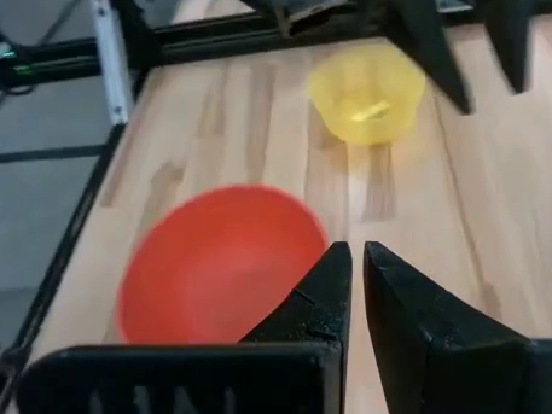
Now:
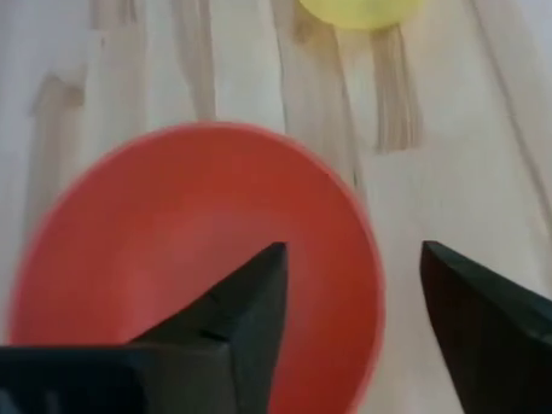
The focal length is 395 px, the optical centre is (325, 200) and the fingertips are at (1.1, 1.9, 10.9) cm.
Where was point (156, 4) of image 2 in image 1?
[237, 125]
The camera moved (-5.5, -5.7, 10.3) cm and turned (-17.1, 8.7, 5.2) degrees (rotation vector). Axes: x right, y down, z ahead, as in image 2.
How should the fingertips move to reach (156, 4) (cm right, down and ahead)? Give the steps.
Same point in image 1: (237, 125)
Lens distortion: small, but the point shifts too little to triangulate reliably
Depth by eye ≈ 28.2 cm
Right of the camera ≈ -12.2 cm
Down from the camera ≈ -14.2 cm
From the fingertips = (right, down, depth) - fingertips = (-12.2, -14.2, 28.2) - (1.1, 1.9, 10.9) = (-13.3, -16.1, 17.3) cm
Between the fingers? no
